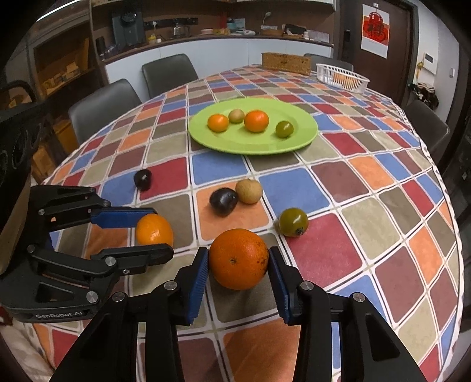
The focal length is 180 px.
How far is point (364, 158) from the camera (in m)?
0.245
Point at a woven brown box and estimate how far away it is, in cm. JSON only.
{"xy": [275, 61], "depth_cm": 71.0}
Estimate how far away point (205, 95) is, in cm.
45.7
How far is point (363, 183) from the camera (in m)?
0.208
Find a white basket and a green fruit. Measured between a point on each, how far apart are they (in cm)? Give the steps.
White basket: pixel (334, 76), depth ≈ 53.6 cm
Green fruit: pixel (293, 222), depth ≈ 15.2 cm
Difference in the image plane ≈ 64.2 cm
Depth difference = 53.6 - 15.2 = 38.4 cm
Total distance = √(difference in the image plane² + depth difference²) = √(64.2² + 38.4²) = 74.8 cm
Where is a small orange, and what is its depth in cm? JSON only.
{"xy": [152, 228], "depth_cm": 12.7}
